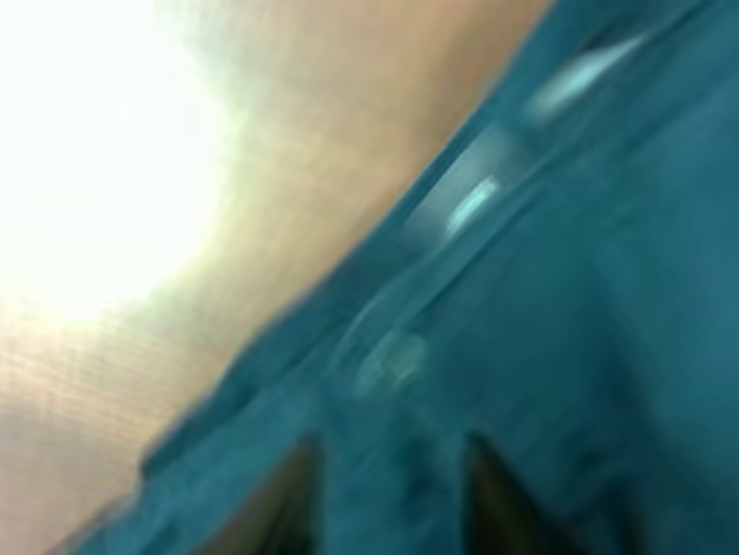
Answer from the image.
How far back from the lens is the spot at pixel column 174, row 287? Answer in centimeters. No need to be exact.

about 19 centimeters

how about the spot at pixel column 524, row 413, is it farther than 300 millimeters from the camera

no

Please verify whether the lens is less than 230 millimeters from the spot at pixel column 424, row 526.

yes

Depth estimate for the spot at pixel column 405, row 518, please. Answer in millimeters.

about 181 millimeters

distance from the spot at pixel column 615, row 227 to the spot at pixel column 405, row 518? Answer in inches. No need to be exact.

about 5 inches

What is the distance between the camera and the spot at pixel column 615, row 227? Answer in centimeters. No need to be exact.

about 18 centimeters

